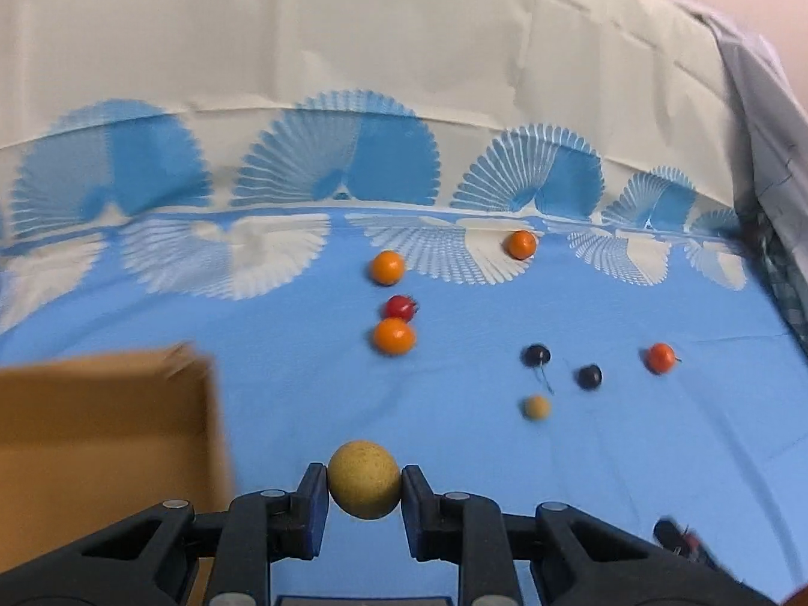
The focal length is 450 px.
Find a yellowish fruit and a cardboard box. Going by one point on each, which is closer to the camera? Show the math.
Yellowish fruit: pixel (364, 471), depth ~ 13.2 cm
Cardboard box: pixel (17, 463), depth ~ 28.3 cm
Depths: 13.2 < 28.3
Answer: yellowish fruit
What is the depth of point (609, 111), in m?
0.523
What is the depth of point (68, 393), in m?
0.254
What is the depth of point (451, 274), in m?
0.524
